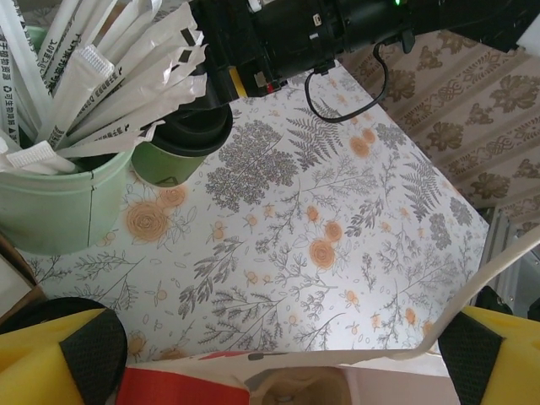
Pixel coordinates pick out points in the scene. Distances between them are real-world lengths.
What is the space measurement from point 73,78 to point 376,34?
0.196 meters

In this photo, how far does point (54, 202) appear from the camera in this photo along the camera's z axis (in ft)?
0.652

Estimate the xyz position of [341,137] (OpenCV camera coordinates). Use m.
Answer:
(0.113, -0.109, 0.542)

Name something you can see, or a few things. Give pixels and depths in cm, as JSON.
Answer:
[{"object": "coffee", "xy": [179, 145], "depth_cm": 27.0}]

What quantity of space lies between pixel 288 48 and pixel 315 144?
10.82 inches

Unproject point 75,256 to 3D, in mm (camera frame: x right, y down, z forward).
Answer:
(-182, 50, 300)

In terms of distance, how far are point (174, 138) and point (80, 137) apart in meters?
0.070

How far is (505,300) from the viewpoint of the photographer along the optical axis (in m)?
0.581

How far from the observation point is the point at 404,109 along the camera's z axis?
0.682 m

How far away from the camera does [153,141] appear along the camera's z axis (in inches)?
10.44

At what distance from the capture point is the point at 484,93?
0.580 metres

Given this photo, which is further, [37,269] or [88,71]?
[37,269]

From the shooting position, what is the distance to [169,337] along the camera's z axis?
0.311 meters

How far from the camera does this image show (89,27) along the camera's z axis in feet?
0.612

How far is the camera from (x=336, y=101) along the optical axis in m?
0.574

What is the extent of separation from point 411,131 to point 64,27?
661mm

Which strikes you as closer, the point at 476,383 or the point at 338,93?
the point at 476,383
